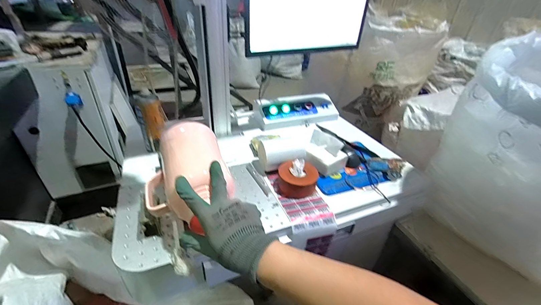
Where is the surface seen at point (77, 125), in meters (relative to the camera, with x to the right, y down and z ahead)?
(-0.849, -0.119, 1.092)

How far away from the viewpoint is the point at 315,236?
54.8 cm

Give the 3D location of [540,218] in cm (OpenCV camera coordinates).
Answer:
(53.2, 13.1, 48.8)

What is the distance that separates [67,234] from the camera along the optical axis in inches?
26.57

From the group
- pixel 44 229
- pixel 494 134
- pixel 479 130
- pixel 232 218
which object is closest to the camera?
pixel 232 218

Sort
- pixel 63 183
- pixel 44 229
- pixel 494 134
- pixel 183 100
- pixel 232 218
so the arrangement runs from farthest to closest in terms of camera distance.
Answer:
pixel 183 100, pixel 63 183, pixel 44 229, pixel 494 134, pixel 232 218

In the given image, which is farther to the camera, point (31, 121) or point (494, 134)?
point (31, 121)

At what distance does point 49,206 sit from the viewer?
114.4cm

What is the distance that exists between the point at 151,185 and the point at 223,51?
40.6 centimetres

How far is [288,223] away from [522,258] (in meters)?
0.540

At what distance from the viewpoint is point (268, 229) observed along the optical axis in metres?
0.516

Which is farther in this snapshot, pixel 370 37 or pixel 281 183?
pixel 370 37

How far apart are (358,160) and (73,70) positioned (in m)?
1.149

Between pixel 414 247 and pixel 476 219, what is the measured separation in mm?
162

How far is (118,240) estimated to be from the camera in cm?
46.4

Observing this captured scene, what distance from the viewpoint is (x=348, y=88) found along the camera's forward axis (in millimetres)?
1280

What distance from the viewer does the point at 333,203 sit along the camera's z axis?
594mm

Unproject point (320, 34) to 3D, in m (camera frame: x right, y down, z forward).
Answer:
(0.219, -0.519, 1.088)

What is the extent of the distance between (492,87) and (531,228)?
30.4cm

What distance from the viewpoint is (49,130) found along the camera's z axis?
1048 mm

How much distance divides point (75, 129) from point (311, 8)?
3.817ft

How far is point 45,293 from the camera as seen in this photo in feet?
1.974

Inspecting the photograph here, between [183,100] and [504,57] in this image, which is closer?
[504,57]
